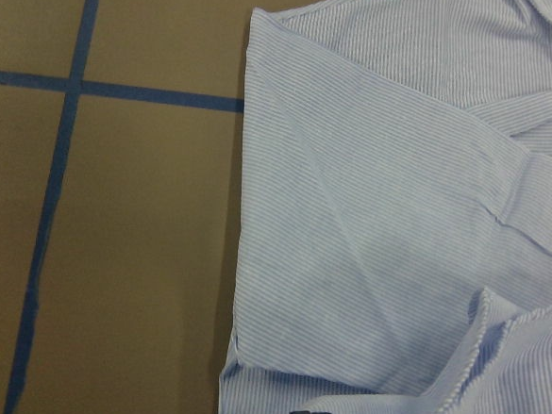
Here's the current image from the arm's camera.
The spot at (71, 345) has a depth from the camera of 10.7in.
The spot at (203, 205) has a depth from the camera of 11.4in.
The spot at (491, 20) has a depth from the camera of 12.2in.
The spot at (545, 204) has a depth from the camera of 11.4in.
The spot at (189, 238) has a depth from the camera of 11.2in.
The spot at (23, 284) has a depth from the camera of 10.8in.
